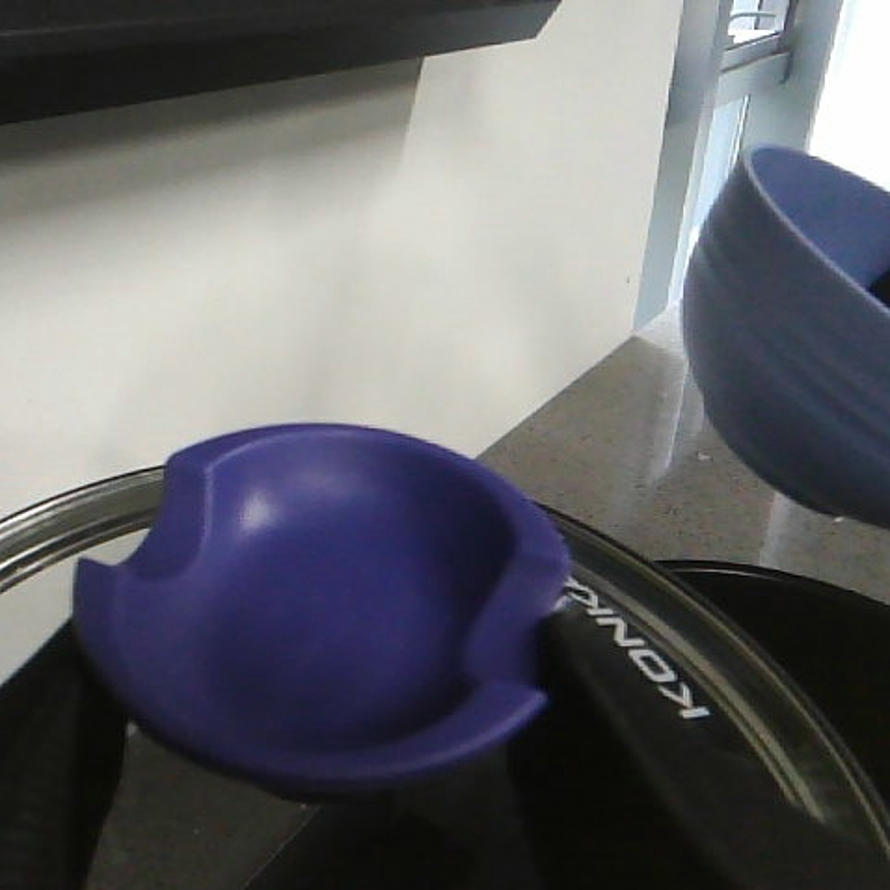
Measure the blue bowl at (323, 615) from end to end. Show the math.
Real size ~ 5.5 cm
Endpoints: (82, 562), (536, 650)
Size in pixels = sqrt((536 - 82)**2 + (650 - 562)**2) = 462 px
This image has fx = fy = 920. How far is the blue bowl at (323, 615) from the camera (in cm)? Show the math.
Distance = focal length * real size / size in pixels = 920 * 5.5 / 462 = 11.0 cm
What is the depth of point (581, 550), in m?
0.193
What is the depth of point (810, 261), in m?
0.264
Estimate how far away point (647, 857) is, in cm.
7.5
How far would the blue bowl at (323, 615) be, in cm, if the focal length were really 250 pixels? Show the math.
Distance = focal length * real size / size in pixels = 250 * 5.5 / 462 = 3.0 cm
